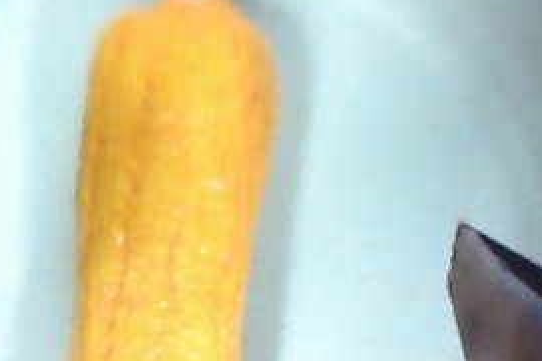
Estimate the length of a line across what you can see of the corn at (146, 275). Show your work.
True size: about 3.3 cm
Endpoints: (77, 268), (246, 287)
Size in pixels = sqrt((246 - 77)^2 + (287 - 268)^2) = 170 px
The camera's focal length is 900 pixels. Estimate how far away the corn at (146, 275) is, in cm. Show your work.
Depth = focal length * true size / size in pixels = 900 * 3.3 / 170 = 17.5 cm
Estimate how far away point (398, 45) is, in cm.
20.8
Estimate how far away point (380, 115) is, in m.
0.209
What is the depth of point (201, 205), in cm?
17.1
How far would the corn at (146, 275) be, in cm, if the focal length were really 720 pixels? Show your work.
Depth = focal length * true size / size in pixels = 720 * 3.3 / 170 = 14.0 cm
